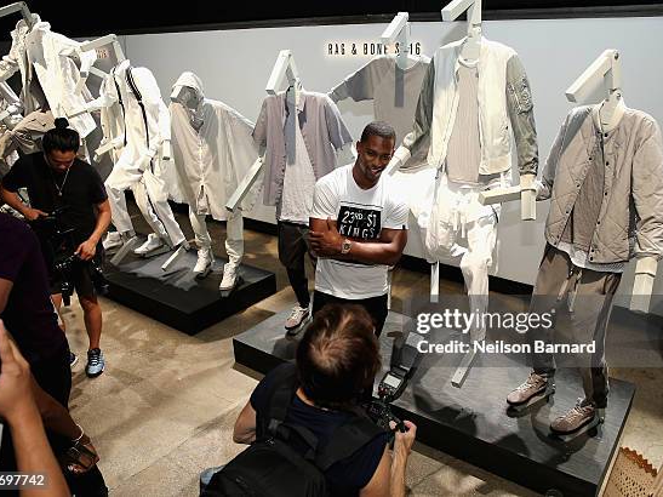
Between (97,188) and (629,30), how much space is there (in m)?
3.32

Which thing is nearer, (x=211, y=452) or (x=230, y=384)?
(x=211, y=452)

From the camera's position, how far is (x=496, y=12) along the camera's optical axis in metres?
4.01

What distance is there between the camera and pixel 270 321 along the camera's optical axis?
4120 millimetres

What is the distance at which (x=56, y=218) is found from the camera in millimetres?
3416

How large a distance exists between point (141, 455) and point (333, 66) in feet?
11.0

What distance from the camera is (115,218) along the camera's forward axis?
517 centimetres

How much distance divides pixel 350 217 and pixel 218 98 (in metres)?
3.84

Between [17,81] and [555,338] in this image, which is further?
[17,81]

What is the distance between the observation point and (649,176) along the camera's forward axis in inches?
93.8

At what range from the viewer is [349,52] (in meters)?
4.73

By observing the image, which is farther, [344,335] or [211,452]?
[211,452]

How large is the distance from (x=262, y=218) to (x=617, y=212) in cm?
435

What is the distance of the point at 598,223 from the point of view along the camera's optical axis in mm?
2531

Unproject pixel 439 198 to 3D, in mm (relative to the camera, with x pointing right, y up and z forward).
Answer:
(560, 261, 3082)

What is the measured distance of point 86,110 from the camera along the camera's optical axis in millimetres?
4623

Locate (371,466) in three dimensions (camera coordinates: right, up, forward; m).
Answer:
(0.10, -0.55, 1.51)

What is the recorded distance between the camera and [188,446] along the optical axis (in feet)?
10.6

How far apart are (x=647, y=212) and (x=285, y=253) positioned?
2.18m

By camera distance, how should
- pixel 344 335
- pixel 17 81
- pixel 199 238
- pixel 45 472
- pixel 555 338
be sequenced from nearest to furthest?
pixel 45 472 → pixel 344 335 → pixel 555 338 → pixel 199 238 → pixel 17 81

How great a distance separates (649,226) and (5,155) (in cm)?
529

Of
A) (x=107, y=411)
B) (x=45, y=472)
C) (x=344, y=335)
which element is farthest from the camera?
(x=107, y=411)

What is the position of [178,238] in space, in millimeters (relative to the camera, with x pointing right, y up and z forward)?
(-1272, 86, 4958)
